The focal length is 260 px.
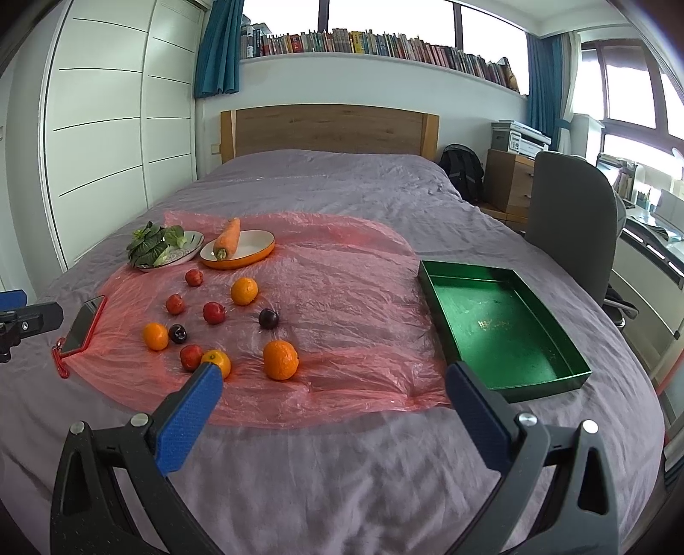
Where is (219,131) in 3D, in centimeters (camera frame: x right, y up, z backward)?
(-87.3, 117.3, -160.9)

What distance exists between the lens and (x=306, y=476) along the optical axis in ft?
0.59

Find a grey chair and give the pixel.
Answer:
[573,222]

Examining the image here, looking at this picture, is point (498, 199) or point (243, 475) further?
point (498, 199)

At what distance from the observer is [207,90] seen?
133.1 cm

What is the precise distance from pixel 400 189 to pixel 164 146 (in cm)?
148.1

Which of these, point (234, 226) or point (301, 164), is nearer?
point (234, 226)

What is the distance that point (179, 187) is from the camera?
5.119ft

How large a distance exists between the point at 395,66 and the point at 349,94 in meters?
0.41

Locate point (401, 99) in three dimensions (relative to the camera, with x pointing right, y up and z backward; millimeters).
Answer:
(465, 1297, -1457)

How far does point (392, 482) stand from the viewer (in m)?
0.17

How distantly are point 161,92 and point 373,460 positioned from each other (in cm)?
196.2

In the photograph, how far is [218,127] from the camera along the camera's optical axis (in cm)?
159.3

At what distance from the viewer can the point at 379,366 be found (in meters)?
0.28

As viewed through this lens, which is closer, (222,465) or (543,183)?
(222,465)

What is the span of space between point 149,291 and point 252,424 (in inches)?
13.12

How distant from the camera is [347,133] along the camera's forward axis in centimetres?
156.9

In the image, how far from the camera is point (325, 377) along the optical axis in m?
0.27
